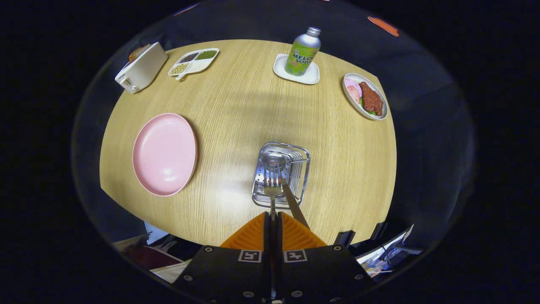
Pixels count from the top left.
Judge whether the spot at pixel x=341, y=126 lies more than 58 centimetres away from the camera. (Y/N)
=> N
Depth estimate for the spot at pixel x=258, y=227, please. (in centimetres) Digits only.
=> 10.8
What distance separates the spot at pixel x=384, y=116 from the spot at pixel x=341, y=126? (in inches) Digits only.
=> 7.3
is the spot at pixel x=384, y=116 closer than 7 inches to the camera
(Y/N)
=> N
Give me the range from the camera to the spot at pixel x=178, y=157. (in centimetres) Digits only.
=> 24.8
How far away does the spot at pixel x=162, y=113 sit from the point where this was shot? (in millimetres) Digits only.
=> 258
